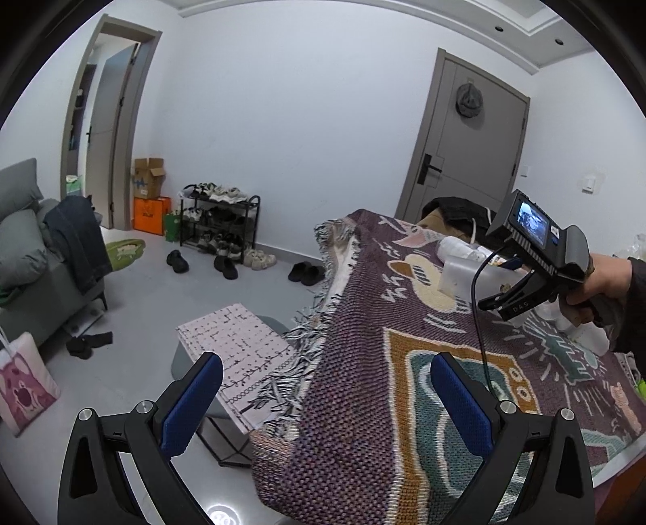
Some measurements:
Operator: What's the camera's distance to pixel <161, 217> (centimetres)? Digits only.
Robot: 187.1
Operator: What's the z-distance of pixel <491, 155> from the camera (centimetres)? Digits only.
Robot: 144.4
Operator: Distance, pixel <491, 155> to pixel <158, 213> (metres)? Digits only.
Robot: 2.903
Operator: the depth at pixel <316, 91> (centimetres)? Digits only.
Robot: 143.7
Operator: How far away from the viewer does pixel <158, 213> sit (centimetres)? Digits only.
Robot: 185.7
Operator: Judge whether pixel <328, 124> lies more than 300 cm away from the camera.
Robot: no
